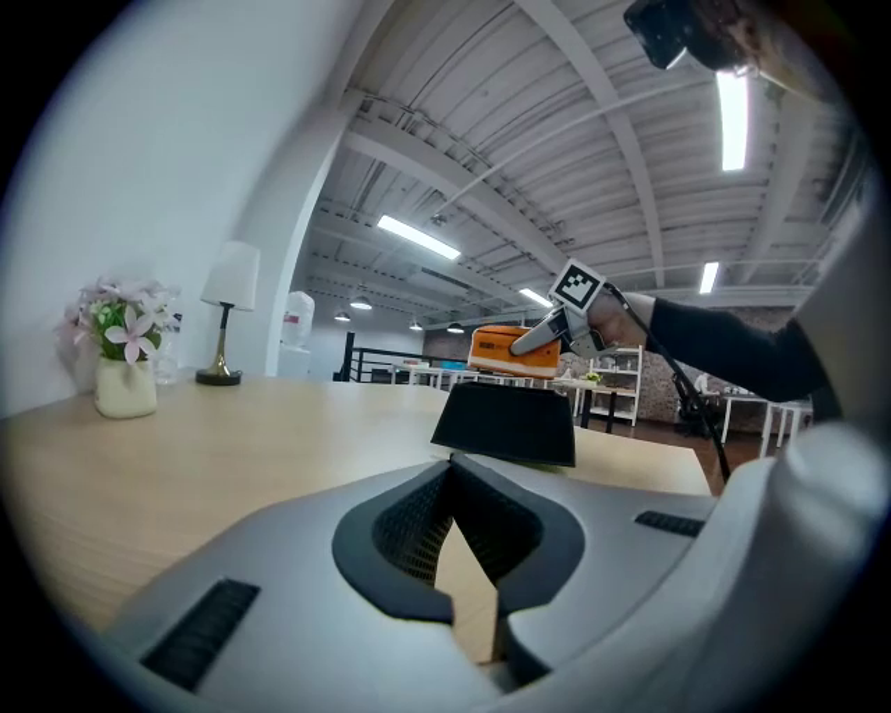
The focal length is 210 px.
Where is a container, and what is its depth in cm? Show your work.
Pixel: (506, 424)
Edges: (441, 415), (573, 429)
Apparent size = √((573 - 441)² + (429 - 415)²) = 133 px
Physical size ≈ 19.6 cm
Distance from the camera = focal length · physical size / apparent size = 210 · 19.6 / 133 = 30.9 cm
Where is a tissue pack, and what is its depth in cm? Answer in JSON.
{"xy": [492, 350], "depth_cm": 37.1}
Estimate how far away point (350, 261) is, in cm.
396.3
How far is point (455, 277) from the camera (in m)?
3.875
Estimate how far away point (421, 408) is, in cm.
54.9
